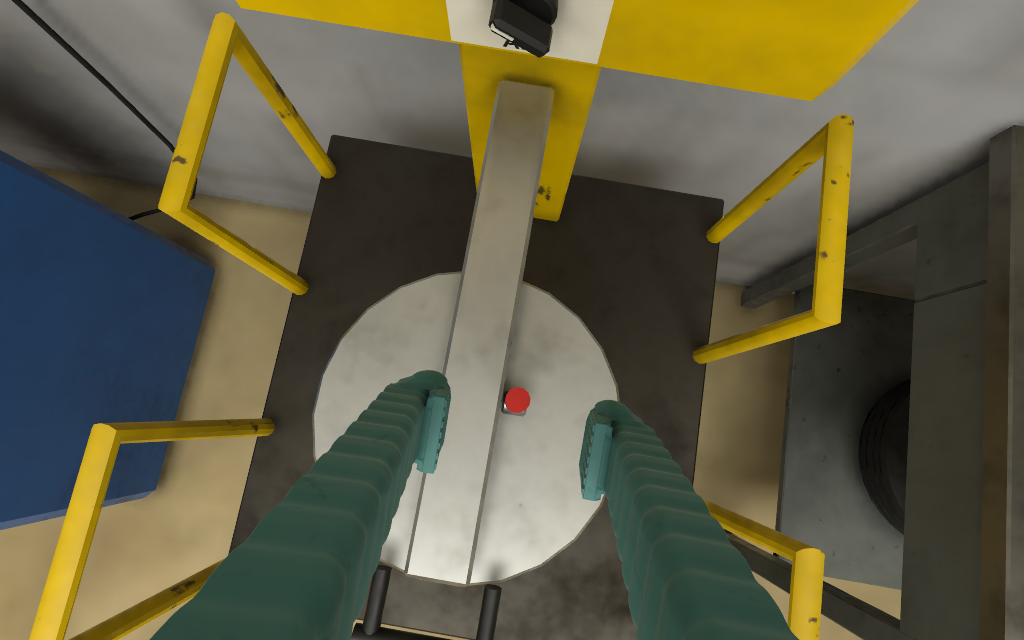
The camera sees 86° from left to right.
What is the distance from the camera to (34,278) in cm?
100.4

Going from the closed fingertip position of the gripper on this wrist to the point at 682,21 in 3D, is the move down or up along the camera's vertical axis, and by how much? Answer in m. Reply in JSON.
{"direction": "up", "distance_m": 0.242}

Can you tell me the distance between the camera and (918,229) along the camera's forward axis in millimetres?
914

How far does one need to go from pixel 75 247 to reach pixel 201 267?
16.83 inches

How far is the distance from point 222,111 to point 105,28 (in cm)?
23.3

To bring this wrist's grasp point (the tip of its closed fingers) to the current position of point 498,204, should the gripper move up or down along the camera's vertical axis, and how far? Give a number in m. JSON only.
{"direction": "up", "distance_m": 0.156}

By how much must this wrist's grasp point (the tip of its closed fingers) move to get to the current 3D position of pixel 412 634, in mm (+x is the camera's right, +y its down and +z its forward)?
(-76, 177, 120)

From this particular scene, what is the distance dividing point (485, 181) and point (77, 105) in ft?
3.943

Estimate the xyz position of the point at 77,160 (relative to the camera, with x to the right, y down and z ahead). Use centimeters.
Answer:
(-120.3, -44.2, 153.8)

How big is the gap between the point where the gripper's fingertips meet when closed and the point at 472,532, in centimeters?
16.0

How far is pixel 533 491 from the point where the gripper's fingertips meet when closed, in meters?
0.176

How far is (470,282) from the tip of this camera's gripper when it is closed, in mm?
182

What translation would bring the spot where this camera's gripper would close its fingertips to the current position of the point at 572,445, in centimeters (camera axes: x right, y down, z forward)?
(4.8, 4.4, 16.3)

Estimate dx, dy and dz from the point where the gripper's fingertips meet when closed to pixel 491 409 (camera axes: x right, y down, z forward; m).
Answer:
(-0.018, 0.010, 0.137)

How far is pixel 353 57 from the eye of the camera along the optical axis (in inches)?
33.20

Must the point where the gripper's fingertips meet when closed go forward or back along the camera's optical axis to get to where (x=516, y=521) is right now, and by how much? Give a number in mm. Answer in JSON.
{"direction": "forward", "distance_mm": 151}

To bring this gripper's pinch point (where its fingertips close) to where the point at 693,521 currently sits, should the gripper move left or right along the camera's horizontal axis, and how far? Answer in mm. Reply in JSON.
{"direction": "right", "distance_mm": 49}

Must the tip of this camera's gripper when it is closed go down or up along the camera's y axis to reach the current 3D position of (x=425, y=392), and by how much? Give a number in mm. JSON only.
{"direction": "up", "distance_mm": 23}

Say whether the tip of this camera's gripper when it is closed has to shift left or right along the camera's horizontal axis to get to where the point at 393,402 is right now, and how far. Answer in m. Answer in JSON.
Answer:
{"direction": "left", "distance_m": 0.054}

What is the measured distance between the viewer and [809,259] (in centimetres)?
125.4
